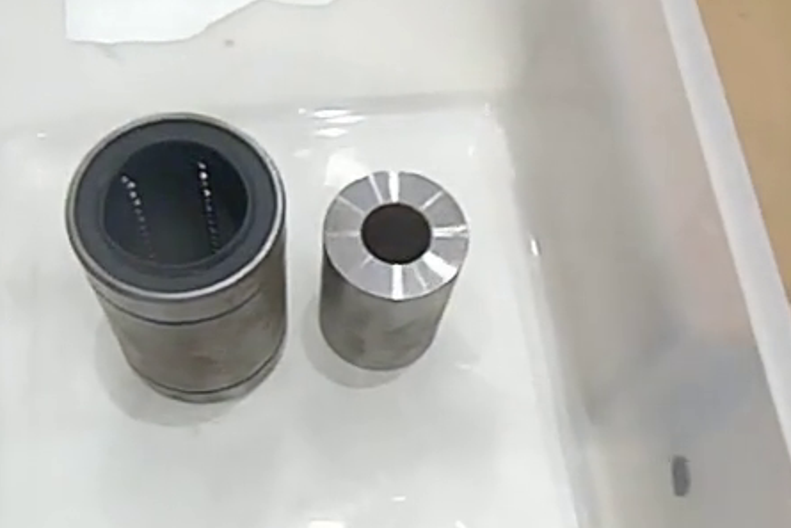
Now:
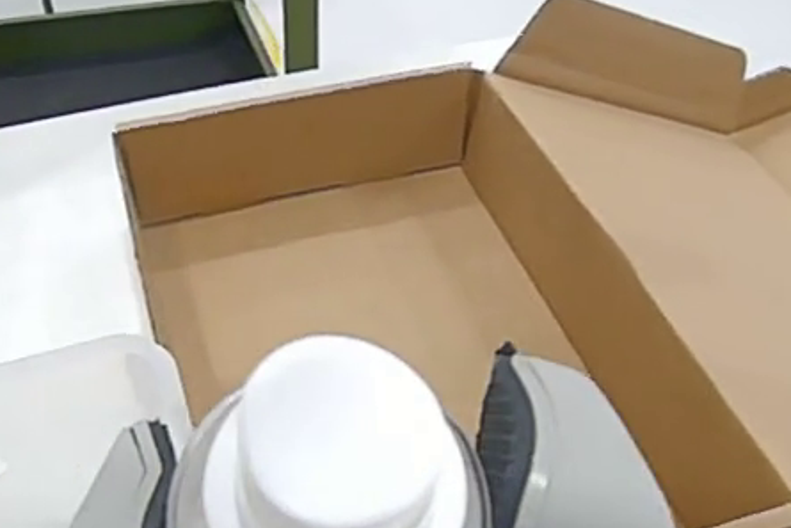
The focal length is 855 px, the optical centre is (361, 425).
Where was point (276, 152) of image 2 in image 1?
out of view
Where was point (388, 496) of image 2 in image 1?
moved
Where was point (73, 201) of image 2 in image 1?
out of view
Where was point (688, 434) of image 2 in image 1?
out of view
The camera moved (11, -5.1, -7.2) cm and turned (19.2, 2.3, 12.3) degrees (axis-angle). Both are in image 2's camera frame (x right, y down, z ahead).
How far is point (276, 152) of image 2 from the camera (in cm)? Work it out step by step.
Same point in image 1: out of view, so can't triangulate
Depth ≈ 49.5 cm
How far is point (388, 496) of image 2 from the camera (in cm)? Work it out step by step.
Same point in image 1: it moved, so can't triangulate
Depth ≈ 9.0 cm
